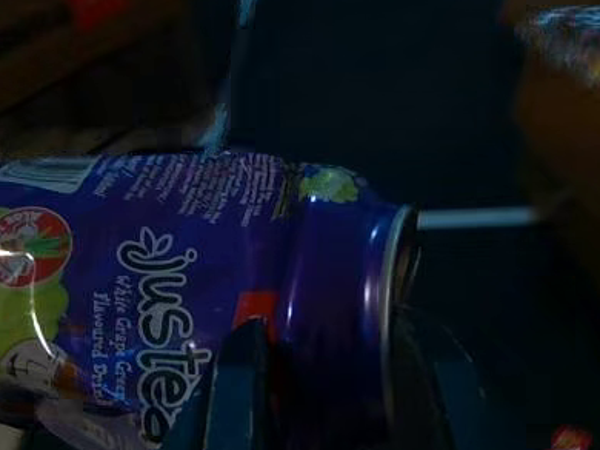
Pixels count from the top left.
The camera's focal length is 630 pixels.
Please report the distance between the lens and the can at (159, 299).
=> 0.109 metres
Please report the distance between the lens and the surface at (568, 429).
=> 0.826 metres
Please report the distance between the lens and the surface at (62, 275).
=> 0.113 metres
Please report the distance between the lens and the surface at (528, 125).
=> 1.002 metres
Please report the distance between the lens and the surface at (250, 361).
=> 0.086 metres
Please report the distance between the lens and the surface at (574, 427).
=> 0.832 metres
